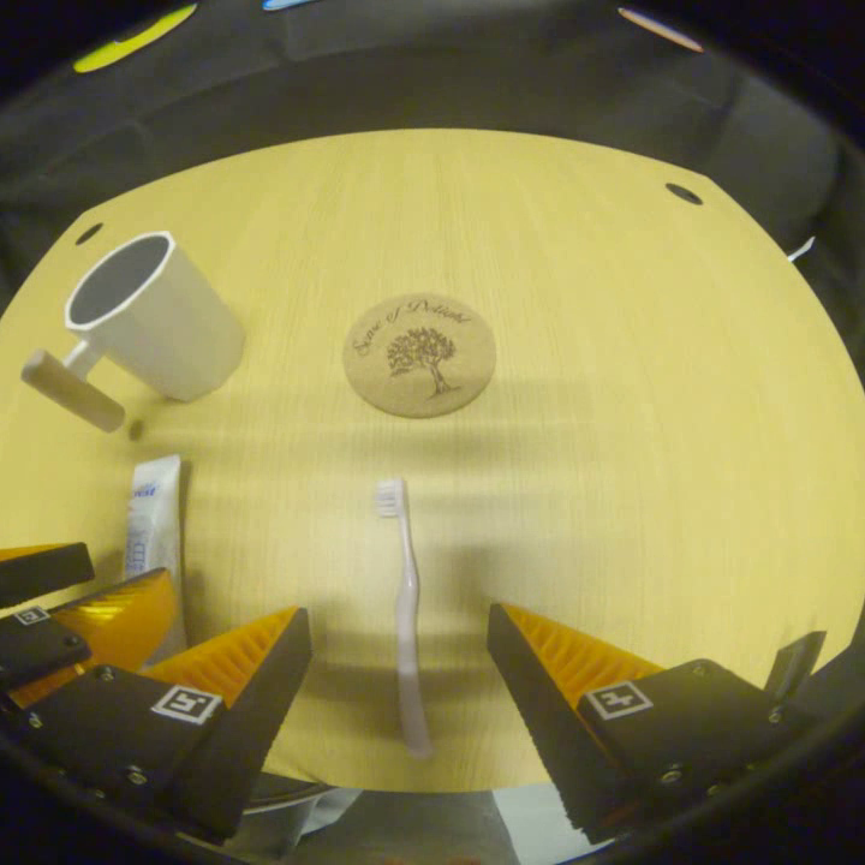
- Depth of the toothbrush from the viewer? Tell me briefly.
- Roughly 20.8 cm from the viewpoint.
- Do you know how wide the round cork coaster is? Tell me briefly.
- About 9.5 cm.
- Looking at this photo, what's the depth of the round cork coaster? Tell me briefly.
- It's about 23.5 cm away.
- Guess how far the white cup is from the lens. Tell me briefly.
- Maybe 16.2 cm.
